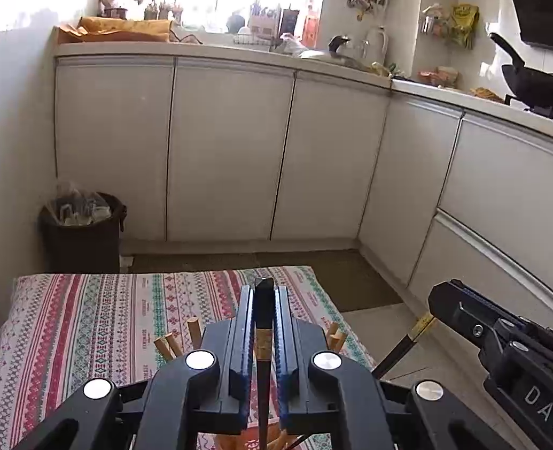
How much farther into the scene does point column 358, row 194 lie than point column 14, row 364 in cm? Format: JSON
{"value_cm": 103}
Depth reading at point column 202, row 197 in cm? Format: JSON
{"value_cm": 117}
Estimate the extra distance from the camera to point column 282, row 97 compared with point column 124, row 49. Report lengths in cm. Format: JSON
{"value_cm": 25}
